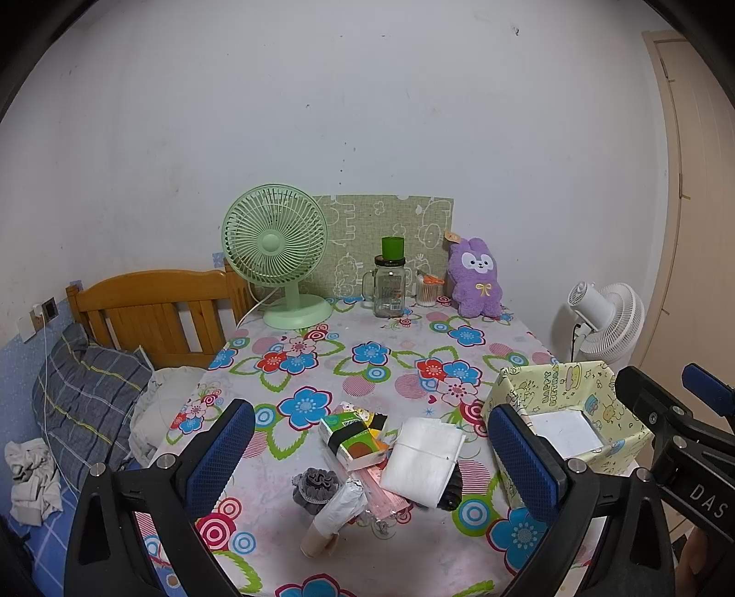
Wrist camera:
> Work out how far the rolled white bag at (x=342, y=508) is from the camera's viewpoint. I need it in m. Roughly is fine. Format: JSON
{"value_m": 0.21}
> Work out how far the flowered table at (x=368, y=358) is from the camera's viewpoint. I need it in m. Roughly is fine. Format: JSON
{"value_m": 0.52}
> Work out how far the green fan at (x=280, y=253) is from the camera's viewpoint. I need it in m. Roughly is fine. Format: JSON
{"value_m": 0.51}
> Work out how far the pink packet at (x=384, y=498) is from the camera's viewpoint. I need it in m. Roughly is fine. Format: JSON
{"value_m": 0.26}
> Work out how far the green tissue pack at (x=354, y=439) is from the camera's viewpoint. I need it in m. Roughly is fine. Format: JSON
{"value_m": 0.29}
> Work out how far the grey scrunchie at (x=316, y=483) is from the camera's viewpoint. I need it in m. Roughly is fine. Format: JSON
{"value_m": 0.23}
